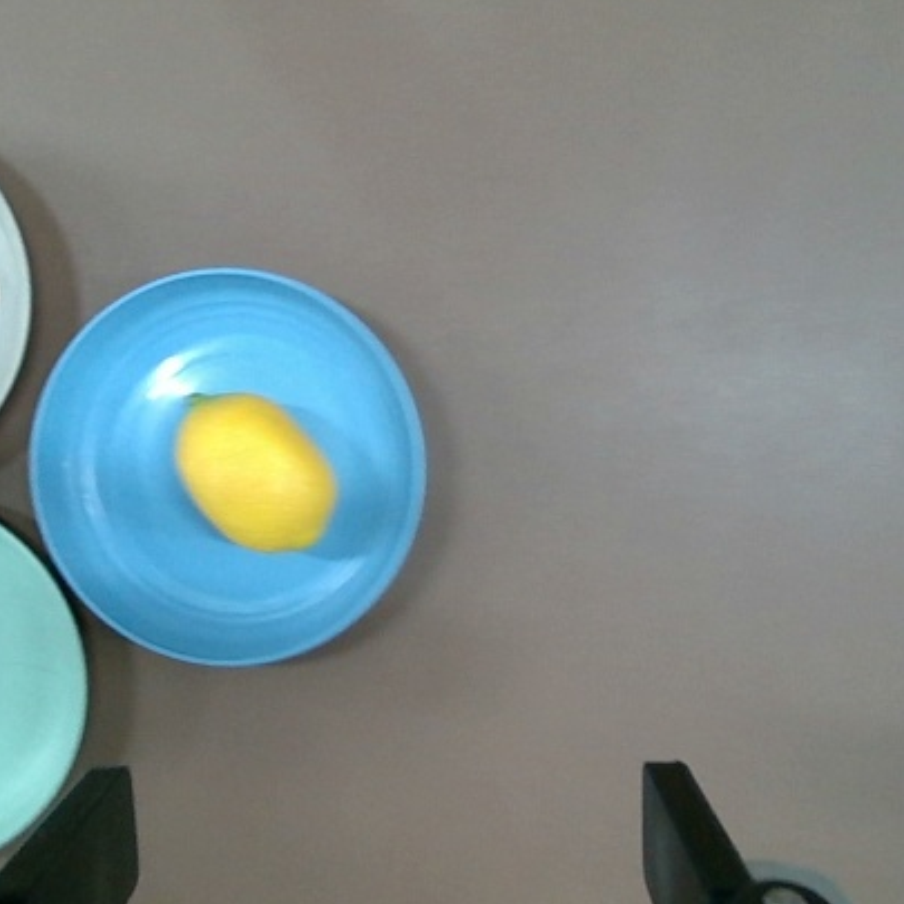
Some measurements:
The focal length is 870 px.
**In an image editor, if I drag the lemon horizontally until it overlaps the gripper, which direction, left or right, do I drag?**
right

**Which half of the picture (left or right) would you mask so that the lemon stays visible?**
right

